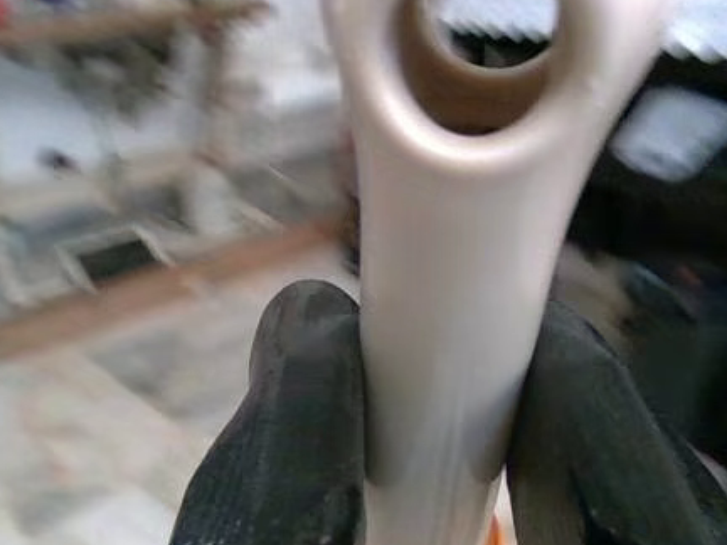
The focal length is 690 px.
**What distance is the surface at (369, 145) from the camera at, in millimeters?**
63 mm from the camera.

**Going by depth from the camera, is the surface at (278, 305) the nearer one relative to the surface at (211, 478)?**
nope

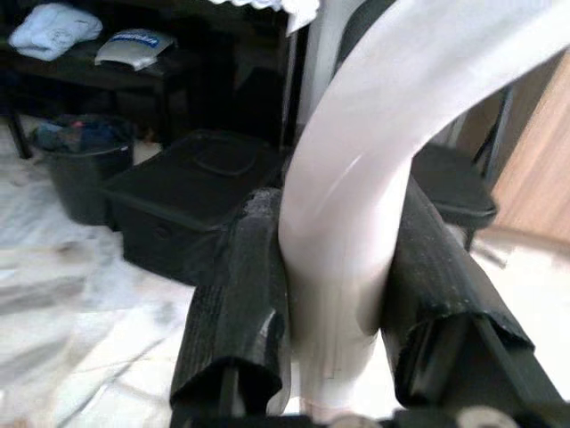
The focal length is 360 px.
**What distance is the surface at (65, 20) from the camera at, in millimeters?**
1042 mm from the camera.

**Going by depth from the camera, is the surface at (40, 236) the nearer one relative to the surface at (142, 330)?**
nope

